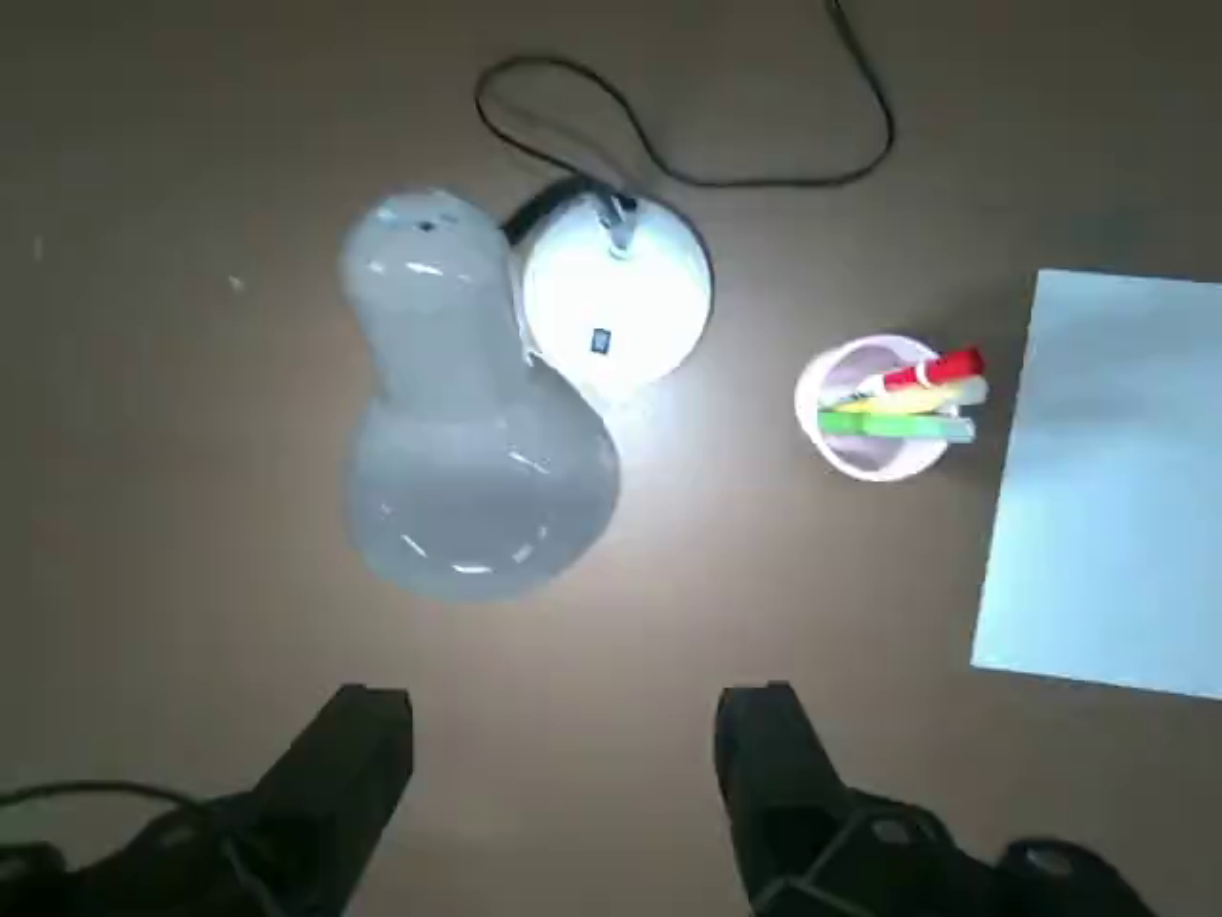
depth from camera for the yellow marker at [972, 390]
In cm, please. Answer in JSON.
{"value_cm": 41.8}
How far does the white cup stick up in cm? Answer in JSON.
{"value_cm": 10.0}
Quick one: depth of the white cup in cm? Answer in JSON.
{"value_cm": 49.5}
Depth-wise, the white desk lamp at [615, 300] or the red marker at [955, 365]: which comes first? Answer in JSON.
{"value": "red marker"}
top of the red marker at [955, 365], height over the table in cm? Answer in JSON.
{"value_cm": 12.7}
